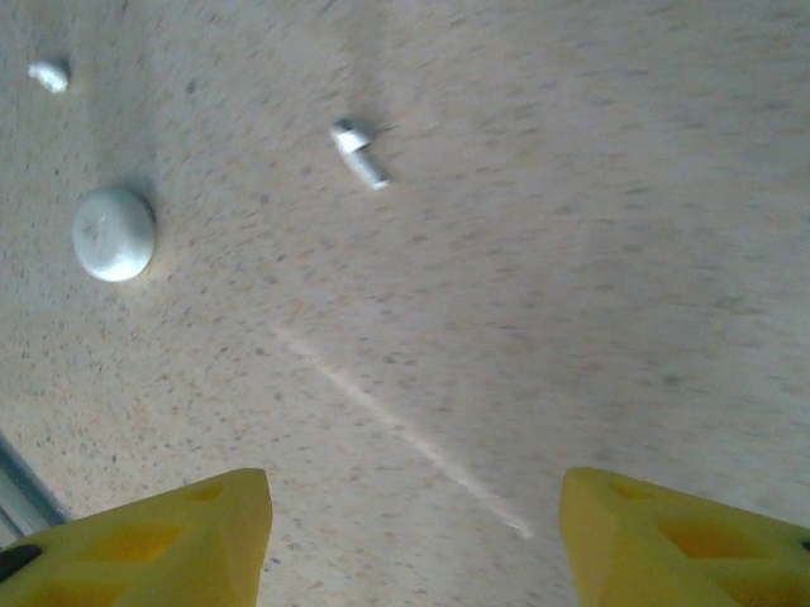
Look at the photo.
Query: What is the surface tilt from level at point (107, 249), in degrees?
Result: approximately 6°
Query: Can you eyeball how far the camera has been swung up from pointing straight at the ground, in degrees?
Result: approximately 24°
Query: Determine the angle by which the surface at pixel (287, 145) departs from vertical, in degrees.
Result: approximately 90°
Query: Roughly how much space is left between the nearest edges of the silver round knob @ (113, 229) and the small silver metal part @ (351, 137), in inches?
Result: approximately 4in
